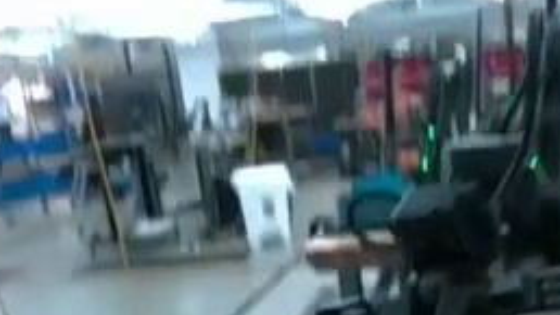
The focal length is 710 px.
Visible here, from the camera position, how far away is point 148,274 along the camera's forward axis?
17.343ft

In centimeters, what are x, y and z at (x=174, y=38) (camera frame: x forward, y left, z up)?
(560.5, 73.4, 86.0)

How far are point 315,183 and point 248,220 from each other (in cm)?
56.7

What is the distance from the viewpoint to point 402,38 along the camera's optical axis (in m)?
5.169

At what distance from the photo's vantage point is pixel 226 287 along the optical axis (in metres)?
4.677

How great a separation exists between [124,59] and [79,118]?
551 mm

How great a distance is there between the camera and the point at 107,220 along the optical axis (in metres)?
5.767

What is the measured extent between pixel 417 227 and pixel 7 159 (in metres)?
5.475

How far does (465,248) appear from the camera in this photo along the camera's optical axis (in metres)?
0.408

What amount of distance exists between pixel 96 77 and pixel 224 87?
36.98 inches

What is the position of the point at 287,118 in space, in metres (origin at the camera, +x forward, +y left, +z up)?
(5.437, -0.081, 0.282)

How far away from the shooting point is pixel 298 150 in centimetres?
542.5

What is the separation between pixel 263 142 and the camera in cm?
550.2

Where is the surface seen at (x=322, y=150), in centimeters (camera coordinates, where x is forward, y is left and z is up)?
(537.0, -33.4, 4.3)

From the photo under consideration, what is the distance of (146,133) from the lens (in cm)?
569.0

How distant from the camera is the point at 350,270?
1836 millimetres

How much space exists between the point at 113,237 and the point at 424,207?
5533mm
